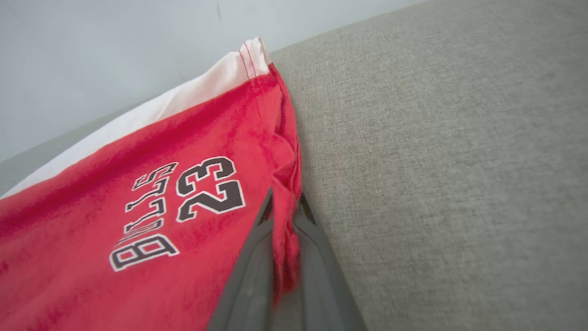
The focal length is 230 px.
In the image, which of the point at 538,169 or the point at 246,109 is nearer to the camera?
the point at 538,169

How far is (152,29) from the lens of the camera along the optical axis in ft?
0.99

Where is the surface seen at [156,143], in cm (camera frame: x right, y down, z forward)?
(-9.9, -1.6, 16.6)

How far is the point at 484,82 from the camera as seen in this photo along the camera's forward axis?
0.14 metres

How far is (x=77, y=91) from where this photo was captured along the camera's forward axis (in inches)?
14.75

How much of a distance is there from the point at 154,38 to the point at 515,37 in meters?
0.39

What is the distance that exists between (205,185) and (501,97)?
177 millimetres

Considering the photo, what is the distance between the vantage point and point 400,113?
14.1 cm

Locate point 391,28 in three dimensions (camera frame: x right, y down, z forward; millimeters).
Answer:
(86, -120, 201)

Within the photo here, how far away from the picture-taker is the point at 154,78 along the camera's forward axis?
1.188ft

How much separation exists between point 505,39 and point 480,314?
0.595ft

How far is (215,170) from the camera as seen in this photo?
0.14m

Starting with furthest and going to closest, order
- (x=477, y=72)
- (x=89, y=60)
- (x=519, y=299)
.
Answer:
1. (x=89, y=60)
2. (x=477, y=72)
3. (x=519, y=299)

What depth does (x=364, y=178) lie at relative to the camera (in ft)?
0.40

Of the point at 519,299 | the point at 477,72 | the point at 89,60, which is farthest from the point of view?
the point at 89,60

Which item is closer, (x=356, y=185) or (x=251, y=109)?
(x=356, y=185)

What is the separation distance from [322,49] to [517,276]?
20.5cm

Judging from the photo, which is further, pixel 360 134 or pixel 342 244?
pixel 360 134

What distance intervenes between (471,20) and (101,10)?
1.335 feet

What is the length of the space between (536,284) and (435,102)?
0.10 m

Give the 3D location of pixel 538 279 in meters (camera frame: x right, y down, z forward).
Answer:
(0.090, 0.042, 0.080)

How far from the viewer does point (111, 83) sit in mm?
365

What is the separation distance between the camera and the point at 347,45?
0.674 feet
